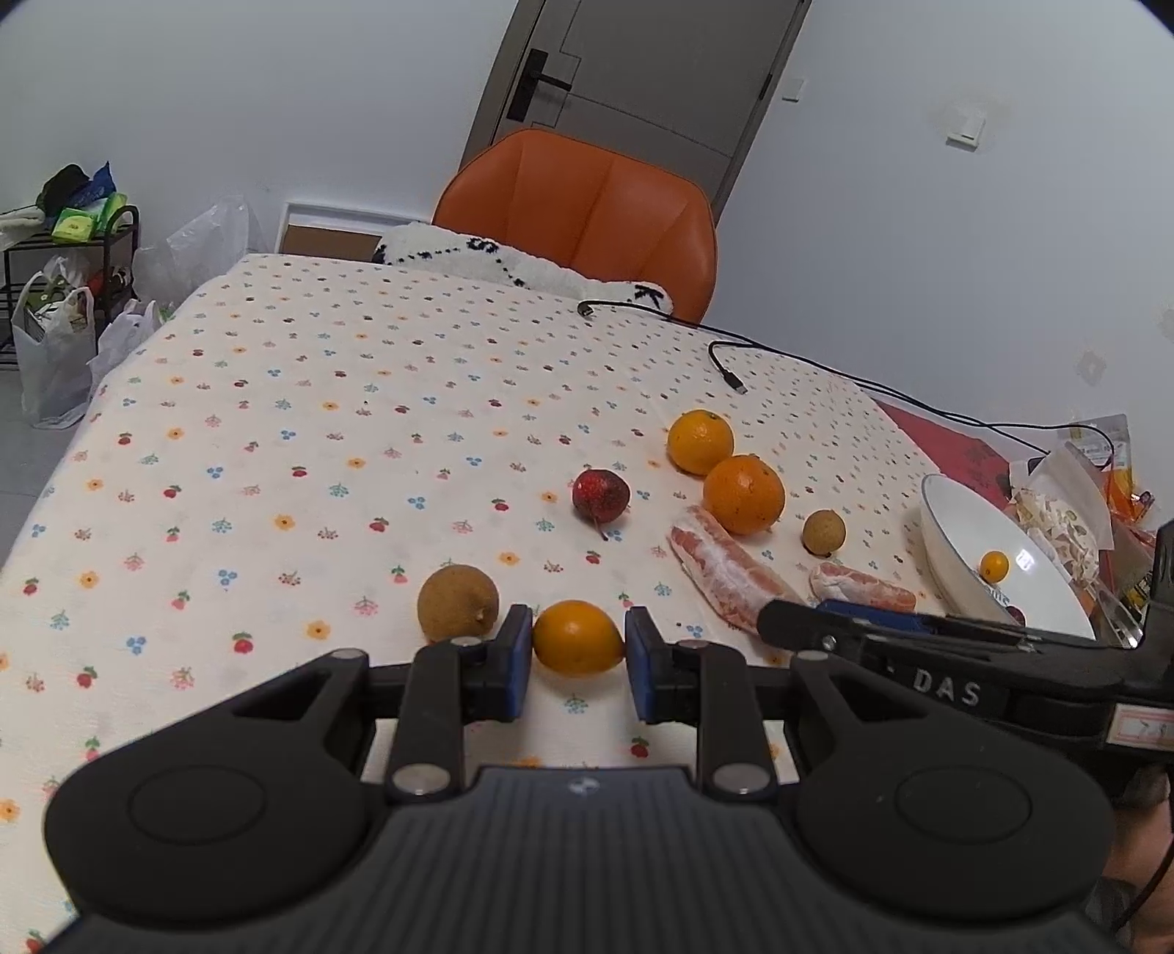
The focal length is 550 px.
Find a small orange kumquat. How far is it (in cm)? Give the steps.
Pixel: (578, 637)
Opposite edges: (578, 600), (578, 676)
Size in pixels = 676 - 600 = 76 px
True size ≈ 2.2 cm
Distance from the camera = focal length * true size / size in pixels = 550 * 2.2 / 76 = 15.9 cm
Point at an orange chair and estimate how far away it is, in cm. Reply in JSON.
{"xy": [588, 213], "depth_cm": 87.7}
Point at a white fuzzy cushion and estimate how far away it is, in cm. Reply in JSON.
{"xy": [470, 254], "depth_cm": 76.5}
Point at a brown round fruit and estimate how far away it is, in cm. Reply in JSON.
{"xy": [457, 604], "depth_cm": 16.3}
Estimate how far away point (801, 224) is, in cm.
135.8
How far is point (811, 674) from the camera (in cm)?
9.2
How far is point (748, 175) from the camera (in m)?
1.57
